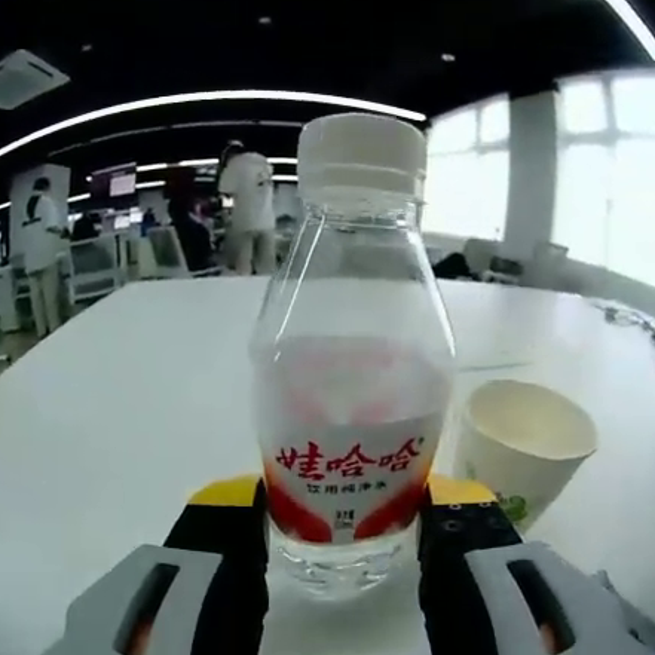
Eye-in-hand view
The direction from the white cap at column 363, row 156 to the bottle in the image: down or up?
Down
Is the bottle wider than a width of 11 centimetres? Reply YES or NO.
NO
